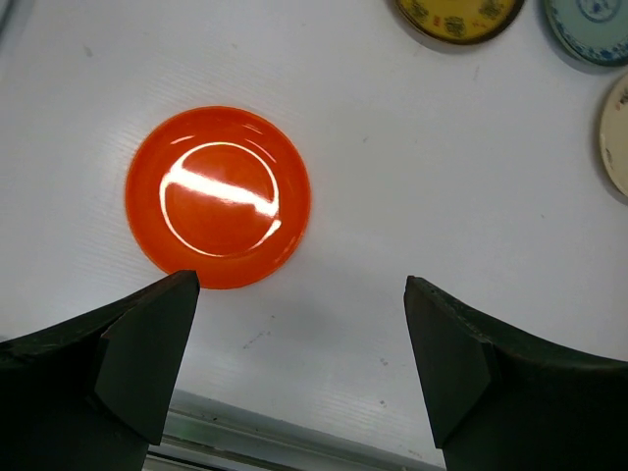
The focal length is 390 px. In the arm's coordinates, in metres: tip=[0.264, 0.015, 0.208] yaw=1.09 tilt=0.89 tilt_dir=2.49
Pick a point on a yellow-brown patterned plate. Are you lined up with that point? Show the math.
Yellow-brown patterned plate: pixel (456, 22)
Spot straight below the gripper: (263, 254)
Gap right in the image ~ 0.180 m
Gap up in the image ~ 0.221 m
Image right, in the arm's axes = (cos(yaw), sin(yaw)) = (cos(1.09), sin(1.09)) = (0.462, 0.887)
Image up, in the arm's axes = (-sin(yaw), cos(yaw)) = (-0.887, 0.462)
Move = gap right * image right + gap up * image up = 0.180 * (0.462, 0.887) + 0.221 * (-0.887, 0.462) = (-0.113, 0.262) m
Target = tip + move = (0.264, 0.015) + (-0.113, 0.262) = (0.151, 0.277) m
Distance to move = sqrt((-0.113)**2 + 0.262**2) = 0.285 m
Lined up (within 0.02 m)? 0.285 >= 0.02, so no
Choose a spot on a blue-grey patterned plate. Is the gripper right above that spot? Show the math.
Blue-grey patterned plate: pixel (590, 26)
Spot straight below the gripper: (263, 254)
Gap right in the image ~ 0.331 m
Gap up in the image ~ 0.233 m
Image right, in the arm's axes = (cos(yaw), sin(yaw)) = (cos(1.09), sin(1.09)) = (0.462, 0.887)
Image up, in the arm's axes = (-sin(yaw), cos(yaw)) = (-0.887, 0.462)
Move = gap right * image right + gap up * image up = 0.331 * (0.462, 0.887) + 0.233 * (-0.887, 0.462) = (-0.054, 0.401) m
Target = tip + move = (0.264, 0.015) + (-0.054, 0.401) = (0.210, 0.416) m
Distance to move = sqrt((-0.054)**2 + 0.401**2) = 0.405 m
Lined up (within 0.02 m)? 0.405 >= 0.02, so no
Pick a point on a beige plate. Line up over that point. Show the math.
Beige plate: pixel (613, 125)
Spot straight below the gripper: (263, 254)
Gap right in the image ~ 0.365 m
Gap up in the image ~ 0.136 m
Image right, in the arm's axes = (cos(yaw), sin(yaw)) = (cos(1.09), sin(1.09)) = (0.462, 0.887)
Image up, in the arm's axes = (-sin(yaw), cos(yaw)) = (-0.887, 0.462)
Move = gap right * image right + gap up * image up = 0.365 * (0.462, 0.887) + 0.136 * (-0.887, 0.462) = (0.048, 0.387) m
Target = tip + move = (0.264, 0.015) + (0.048, 0.387) = (0.312, 0.402) m
Distance to move = sqrt(0.048**2 + 0.387**2) = 0.390 m
Lined up before moving (within 0.02 m)? 0.390 >= 0.02, so no
